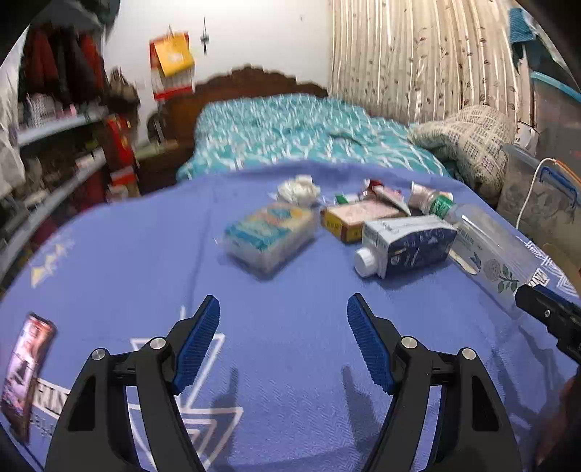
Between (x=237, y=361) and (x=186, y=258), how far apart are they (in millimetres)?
145

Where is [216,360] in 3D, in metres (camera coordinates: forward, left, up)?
(0.141, 0.054, -0.092)

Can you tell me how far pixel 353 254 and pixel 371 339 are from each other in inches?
6.92

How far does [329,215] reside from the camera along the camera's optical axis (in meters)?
0.288

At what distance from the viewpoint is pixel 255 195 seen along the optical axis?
40.9cm

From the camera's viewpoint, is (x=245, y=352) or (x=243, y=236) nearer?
(x=245, y=352)

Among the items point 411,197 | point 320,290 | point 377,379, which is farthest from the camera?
point 411,197

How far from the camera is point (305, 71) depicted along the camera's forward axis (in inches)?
73.83

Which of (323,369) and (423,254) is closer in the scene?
(323,369)

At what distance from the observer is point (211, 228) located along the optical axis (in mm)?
301

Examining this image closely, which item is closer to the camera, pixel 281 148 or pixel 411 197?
pixel 411 197

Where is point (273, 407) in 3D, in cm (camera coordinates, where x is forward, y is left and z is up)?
(11.3, 1.1, -11.1)

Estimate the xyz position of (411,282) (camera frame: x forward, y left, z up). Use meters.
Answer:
(0.208, -0.128, -0.048)

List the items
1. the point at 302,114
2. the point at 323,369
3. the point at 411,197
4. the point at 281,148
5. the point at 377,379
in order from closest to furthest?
the point at 377,379 → the point at 323,369 → the point at 411,197 → the point at 281,148 → the point at 302,114

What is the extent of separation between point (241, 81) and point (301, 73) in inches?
25.60

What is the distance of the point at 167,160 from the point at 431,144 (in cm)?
170.1

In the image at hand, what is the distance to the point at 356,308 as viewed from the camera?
10.0 centimetres

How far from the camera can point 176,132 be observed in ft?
5.588

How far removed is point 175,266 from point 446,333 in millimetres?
288

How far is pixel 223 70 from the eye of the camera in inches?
63.00

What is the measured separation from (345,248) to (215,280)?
154 millimetres

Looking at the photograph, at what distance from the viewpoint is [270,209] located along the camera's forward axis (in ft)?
0.881

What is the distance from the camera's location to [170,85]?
58.24 inches
